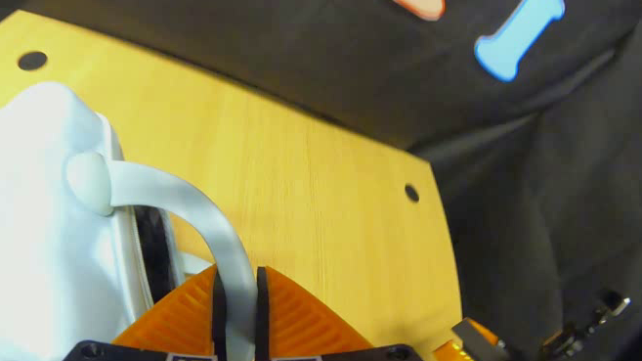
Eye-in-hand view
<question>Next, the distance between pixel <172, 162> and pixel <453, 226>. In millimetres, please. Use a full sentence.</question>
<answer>The actual distance between pixel <172, 162> and pixel <453, 226> is close to 880 mm.</answer>
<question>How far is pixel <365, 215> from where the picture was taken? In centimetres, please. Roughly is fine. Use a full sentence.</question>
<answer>The camera sees pixel <365, 215> at a depth of 60 cm.</answer>
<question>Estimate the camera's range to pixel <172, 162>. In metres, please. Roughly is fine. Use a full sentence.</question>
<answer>In camera coordinates, pixel <172, 162> has a depth of 0.40 m.</answer>
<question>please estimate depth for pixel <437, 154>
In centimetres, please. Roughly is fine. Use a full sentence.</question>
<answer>Pixel <437, 154> has a depth from the camera of 85 cm.</answer>
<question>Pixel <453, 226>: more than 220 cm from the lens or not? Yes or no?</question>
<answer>no</answer>
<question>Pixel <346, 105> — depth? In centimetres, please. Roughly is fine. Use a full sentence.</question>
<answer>Measured from the camera, pixel <346, 105> is 64 cm away.</answer>
